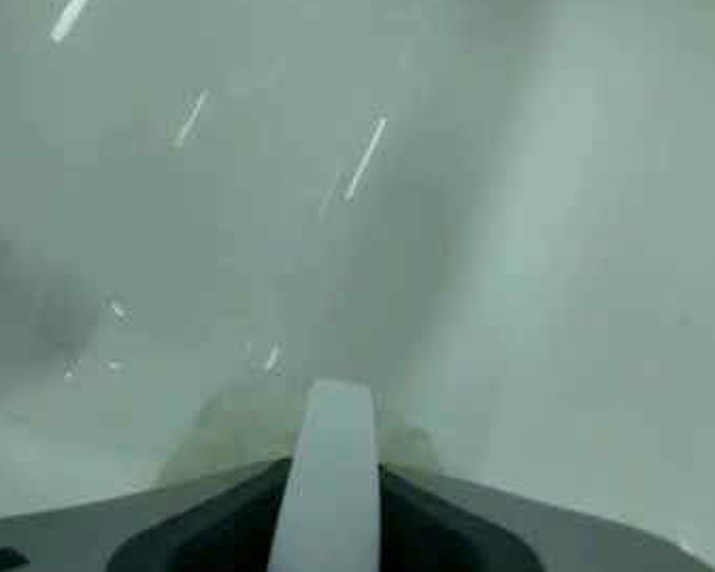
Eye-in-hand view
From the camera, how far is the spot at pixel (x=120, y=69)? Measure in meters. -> Roughly 0.165 meters.
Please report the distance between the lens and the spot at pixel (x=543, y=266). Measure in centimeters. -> Its depth is about 16.6 centimeters.
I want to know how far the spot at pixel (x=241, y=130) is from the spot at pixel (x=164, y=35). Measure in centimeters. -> About 9.3 centimeters, straight-line.
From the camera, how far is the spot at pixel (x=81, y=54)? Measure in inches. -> Maybe 6.0 inches.
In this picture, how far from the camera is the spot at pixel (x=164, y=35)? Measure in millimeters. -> Estimated at 171 millimeters.
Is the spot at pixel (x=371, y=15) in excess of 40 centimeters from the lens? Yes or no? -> No
